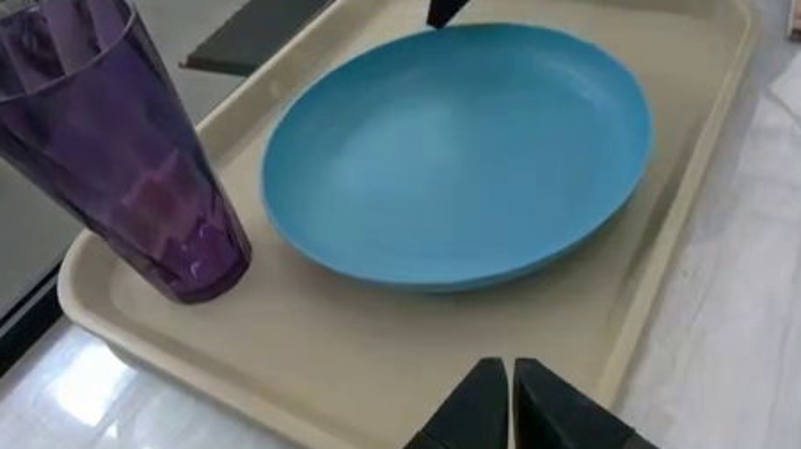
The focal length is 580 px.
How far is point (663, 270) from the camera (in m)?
0.305
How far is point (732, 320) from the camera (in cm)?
30.7
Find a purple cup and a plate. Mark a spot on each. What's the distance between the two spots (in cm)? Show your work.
Purple cup: pixel (54, 87), depth ≈ 23.7 cm
Plate: pixel (457, 155), depth ≈ 41.7 cm
Gap in the image plane ≈ 16.9 cm
Depth gap = 41.7 - 23.7 = 18.0 cm
Straight-line distance = sqrt(gap in the image plane^2 + depth gap^2) = sqrt(16.9^2 + 18.0^2) = 24.7 cm
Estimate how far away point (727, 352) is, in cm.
29.7
